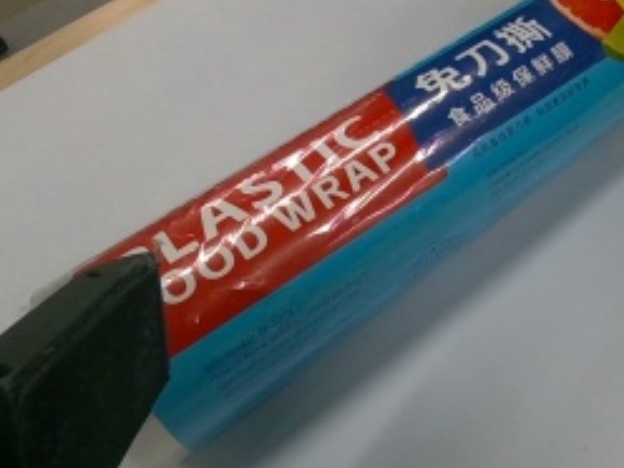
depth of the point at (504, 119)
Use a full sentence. The point at (504, 119) sits 16.0 centimeters from the camera.
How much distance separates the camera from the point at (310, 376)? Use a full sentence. By my estimate, the point at (310, 376) is 17.2 centimeters from the camera.
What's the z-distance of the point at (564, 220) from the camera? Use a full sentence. The point at (564, 220) has a depth from the camera of 18.8 centimeters.
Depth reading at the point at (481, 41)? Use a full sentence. The camera is separated from the point at (481, 41) by 17.1 centimeters.
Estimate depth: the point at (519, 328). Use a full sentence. The estimated depth of the point at (519, 328) from the camera is 16.5 centimeters.
